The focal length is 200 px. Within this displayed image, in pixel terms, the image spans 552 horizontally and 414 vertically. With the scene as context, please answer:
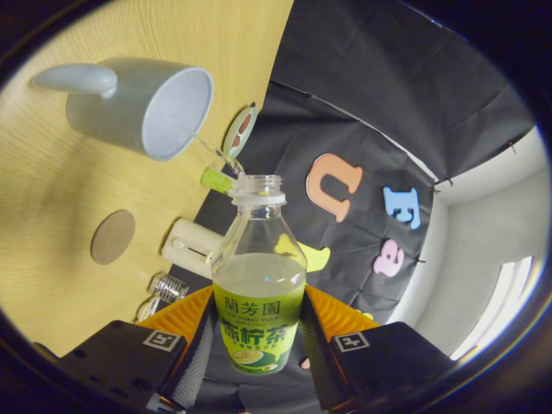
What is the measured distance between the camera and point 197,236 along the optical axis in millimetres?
410

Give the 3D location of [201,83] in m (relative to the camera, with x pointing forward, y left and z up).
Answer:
(0.106, 0.051, 0.101)

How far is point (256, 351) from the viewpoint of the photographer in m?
0.101

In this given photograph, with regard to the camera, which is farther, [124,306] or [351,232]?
[351,232]

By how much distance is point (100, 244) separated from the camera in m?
0.189

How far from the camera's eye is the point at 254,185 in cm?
11.1

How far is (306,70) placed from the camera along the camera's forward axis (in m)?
0.709

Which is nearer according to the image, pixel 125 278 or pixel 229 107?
pixel 125 278

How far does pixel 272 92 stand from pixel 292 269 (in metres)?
0.961

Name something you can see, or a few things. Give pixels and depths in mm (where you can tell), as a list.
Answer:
- thin stream (216, 151)
- clear plastic juice bottle (259, 276)
- wooden table (41, 184)
- round brown coaster (113, 237): 219 mm
- grey-blue handled cup (142, 108): 77 mm
- round patterned disc (240, 131): 538 mm

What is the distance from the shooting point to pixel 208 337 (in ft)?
0.281

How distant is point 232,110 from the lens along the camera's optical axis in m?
0.469

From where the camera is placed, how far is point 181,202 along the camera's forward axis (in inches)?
18.71

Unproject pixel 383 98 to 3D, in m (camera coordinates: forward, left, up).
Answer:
(0.743, -0.562, 0.630)

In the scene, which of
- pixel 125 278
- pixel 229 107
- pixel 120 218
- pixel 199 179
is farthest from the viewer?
pixel 199 179

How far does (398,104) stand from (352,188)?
0.609 m

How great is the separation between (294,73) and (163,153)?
37.71 inches

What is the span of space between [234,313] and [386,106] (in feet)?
3.742
